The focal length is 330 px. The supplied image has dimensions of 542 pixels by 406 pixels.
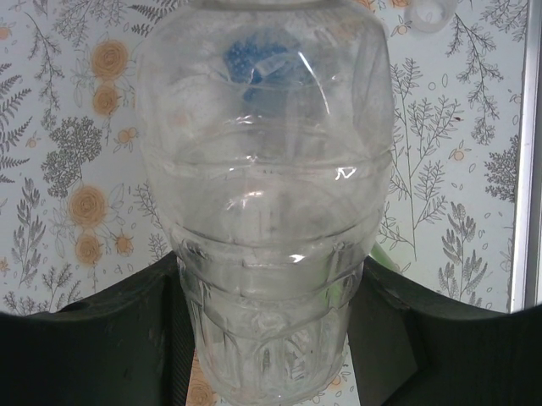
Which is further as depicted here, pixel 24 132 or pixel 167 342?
pixel 24 132

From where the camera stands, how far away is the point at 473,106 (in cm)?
27.1

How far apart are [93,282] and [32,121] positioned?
178 mm

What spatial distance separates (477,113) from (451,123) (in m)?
0.021

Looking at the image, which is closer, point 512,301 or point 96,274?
point 512,301

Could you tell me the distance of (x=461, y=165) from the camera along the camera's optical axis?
271 millimetres

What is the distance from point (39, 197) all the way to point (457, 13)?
42.4cm

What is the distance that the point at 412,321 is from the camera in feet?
0.217

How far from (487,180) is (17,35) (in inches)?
18.70

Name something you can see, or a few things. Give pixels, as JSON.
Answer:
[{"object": "plain clear bottle", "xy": [267, 194]}]

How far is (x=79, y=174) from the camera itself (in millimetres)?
326

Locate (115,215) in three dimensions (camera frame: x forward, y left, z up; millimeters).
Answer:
(318, 146, -11)

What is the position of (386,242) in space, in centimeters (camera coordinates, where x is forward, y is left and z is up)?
(27.8, -10.0, -3.2)

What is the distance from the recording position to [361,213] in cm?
29.0

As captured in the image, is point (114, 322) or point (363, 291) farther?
point (363, 291)

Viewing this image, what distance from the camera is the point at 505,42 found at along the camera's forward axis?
0.269 m

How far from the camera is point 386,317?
0.267 feet

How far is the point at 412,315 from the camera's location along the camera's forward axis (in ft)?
0.219
